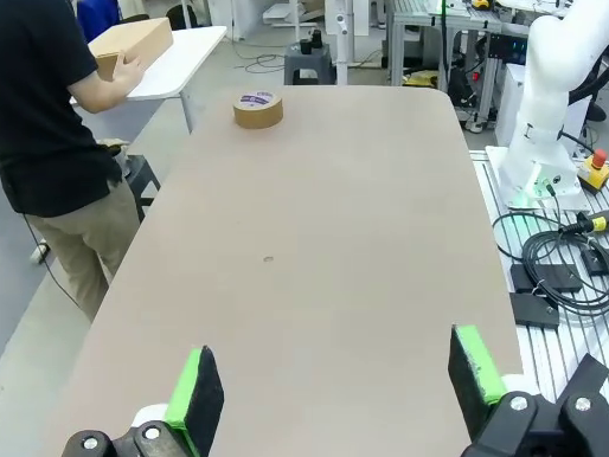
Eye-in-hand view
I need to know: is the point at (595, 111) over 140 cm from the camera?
Yes.
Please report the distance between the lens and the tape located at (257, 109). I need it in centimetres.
88.7 cm.
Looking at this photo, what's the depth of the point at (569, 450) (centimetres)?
7.5 cm.
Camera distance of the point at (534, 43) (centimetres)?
71.1 cm.
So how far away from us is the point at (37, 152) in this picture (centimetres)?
82.1 cm.
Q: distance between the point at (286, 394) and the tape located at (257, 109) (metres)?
0.609 m.
